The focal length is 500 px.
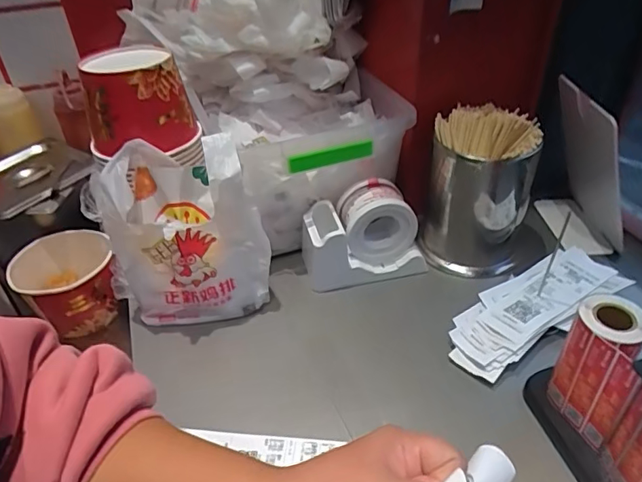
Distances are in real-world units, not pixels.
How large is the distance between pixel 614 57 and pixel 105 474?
0.76m

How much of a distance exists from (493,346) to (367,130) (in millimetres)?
287

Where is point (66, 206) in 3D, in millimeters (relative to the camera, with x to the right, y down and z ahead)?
(-350, -47, 692)

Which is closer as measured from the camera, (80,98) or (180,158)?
(180,158)

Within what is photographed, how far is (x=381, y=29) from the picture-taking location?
64.2 cm

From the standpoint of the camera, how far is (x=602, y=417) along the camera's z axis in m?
0.42

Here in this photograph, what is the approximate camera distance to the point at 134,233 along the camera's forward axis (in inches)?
21.05

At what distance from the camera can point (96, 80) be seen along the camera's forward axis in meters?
0.57

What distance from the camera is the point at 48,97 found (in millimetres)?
810

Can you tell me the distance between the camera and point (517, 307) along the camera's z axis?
565mm

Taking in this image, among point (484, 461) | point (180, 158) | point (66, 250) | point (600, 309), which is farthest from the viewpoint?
point (66, 250)

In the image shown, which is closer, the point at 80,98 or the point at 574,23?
the point at 574,23

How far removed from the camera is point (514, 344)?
20.69 inches

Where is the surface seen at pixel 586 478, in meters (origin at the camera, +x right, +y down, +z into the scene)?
(0.233, 0.208, 0.440)

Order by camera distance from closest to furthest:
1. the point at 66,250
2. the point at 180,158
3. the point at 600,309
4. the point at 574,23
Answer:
the point at 600,309 → the point at 180,158 → the point at 574,23 → the point at 66,250

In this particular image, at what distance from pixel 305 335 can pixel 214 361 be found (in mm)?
119

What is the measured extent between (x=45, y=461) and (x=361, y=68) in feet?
2.04

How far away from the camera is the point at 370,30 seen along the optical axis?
0.67m

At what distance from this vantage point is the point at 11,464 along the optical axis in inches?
10.19

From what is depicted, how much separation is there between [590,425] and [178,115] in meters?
0.53

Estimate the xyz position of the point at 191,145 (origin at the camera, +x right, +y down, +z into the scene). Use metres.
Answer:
(-0.146, -0.108, 0.568)

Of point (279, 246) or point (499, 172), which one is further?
point (279, 246)

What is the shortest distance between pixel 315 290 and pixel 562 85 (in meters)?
0.41
